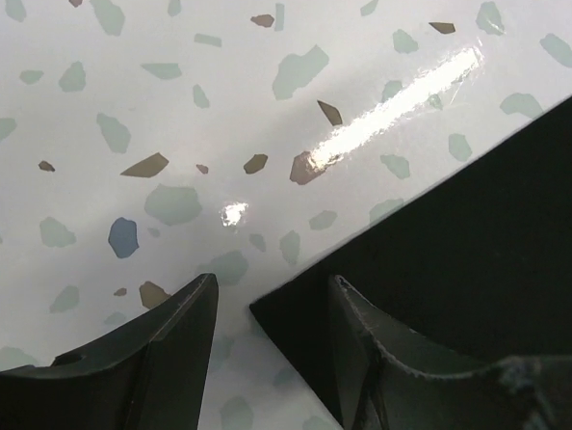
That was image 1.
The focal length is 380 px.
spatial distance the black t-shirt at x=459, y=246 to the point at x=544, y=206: 4 centimetres
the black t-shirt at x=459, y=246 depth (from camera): 15 centimetres
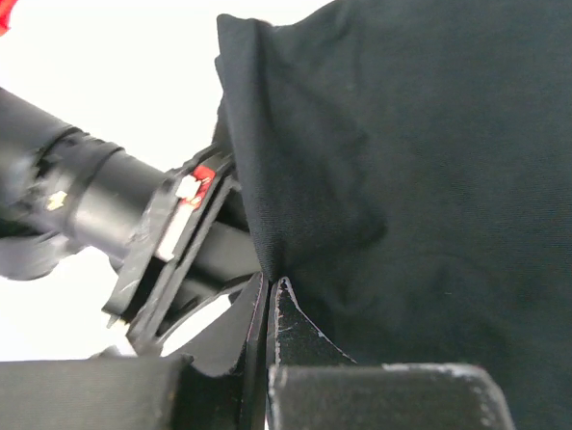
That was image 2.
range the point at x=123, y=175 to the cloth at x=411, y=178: 14 centimetres
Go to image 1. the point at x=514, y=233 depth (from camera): 16 centimetres
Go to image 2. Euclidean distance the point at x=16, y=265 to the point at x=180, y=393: 24 centimetres
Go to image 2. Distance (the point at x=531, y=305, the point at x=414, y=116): 10 centimetres
